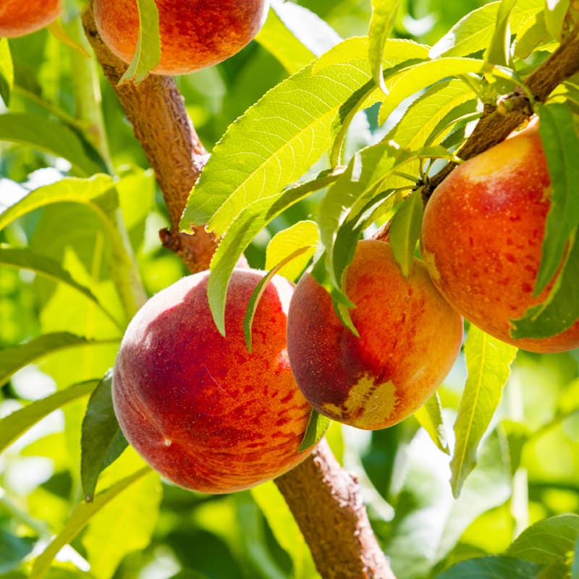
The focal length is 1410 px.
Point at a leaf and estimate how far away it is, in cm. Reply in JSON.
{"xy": [278, 139], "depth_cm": 45.3}
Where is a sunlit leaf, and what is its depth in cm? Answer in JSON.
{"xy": [478, 399], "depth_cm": 49.9}
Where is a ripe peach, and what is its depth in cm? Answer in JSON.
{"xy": [210, 386], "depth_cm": 46.8}
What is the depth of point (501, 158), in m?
0.40
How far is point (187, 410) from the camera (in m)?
0.47
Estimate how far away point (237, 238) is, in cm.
42.7
